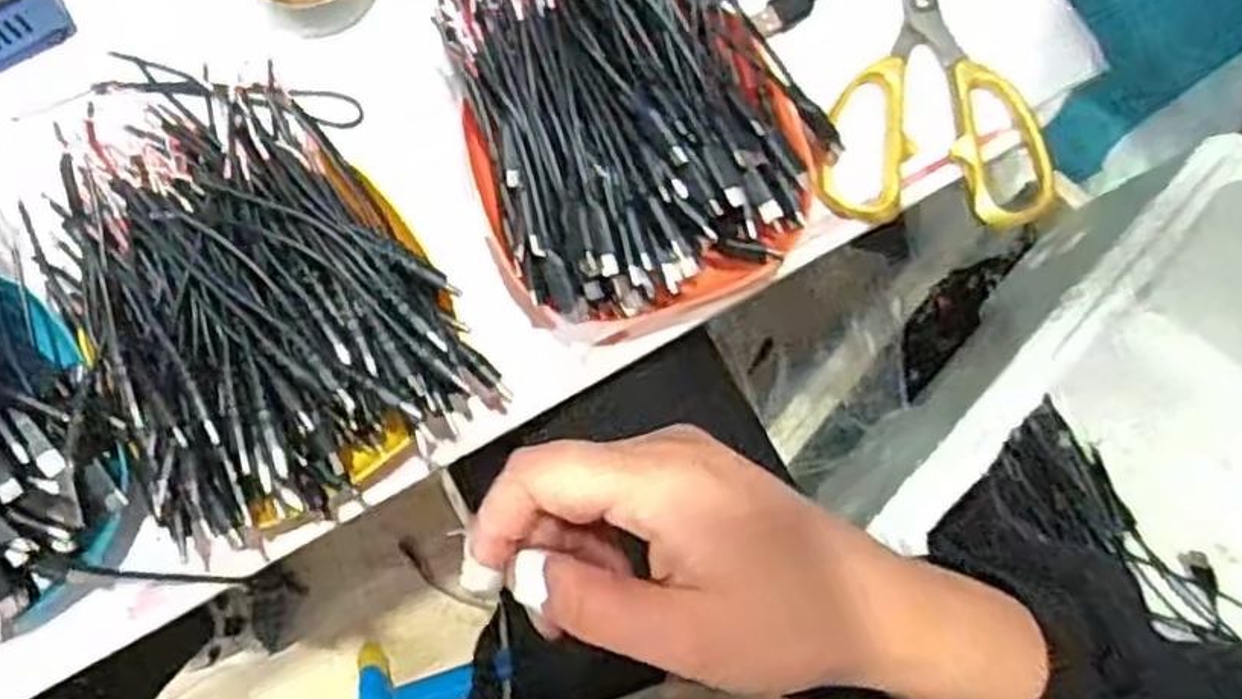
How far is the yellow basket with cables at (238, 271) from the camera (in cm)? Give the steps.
Edge pixels: (96, 96), (358, 484)
Actual size ≈ 18.9 cm
Size in pixels = √((358 − 96)² + (484 − 96)²) = 468 px
Focal length ≈ 970 px
Depth = focal length × actual size / size in pixels = 970 × 18.9 / 468 = 39.2 cm
